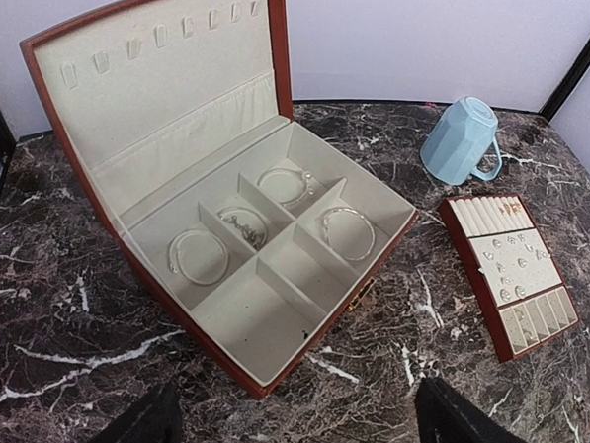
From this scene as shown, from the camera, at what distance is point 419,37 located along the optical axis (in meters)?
0.470

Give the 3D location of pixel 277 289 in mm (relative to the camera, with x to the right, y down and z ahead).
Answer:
(-16, 62, 305)

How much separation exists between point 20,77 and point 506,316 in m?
0.673

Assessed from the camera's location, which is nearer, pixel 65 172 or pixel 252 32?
pixel 252 32

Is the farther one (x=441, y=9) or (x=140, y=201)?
(x=441, y=9)

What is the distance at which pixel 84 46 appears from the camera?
177 millimetres

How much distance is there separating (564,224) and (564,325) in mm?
226

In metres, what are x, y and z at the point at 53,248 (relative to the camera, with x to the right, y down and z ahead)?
(-0.256, 0.029, 0.297)

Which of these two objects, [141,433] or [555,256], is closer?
[141,433]

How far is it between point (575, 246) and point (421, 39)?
17.09 inches

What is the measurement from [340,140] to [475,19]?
1.131 feet

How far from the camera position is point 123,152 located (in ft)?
0.800

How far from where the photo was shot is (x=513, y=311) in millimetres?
321

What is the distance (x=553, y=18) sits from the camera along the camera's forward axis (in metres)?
0.469

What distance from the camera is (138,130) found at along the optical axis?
0.247m

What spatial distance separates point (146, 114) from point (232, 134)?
103 millimetres

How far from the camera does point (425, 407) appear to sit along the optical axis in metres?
0.086

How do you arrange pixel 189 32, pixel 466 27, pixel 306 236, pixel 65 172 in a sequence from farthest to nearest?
pixel 466 27 → pixel 65 172 → pixel 306 236 → pixel 189 32

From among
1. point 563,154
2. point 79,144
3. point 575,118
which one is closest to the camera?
point 79,144

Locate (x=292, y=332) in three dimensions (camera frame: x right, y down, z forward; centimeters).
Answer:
(-0.3, 9.9, 29.3)

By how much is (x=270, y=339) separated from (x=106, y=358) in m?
0.150

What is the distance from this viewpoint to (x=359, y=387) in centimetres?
27.8

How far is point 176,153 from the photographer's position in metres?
0.288
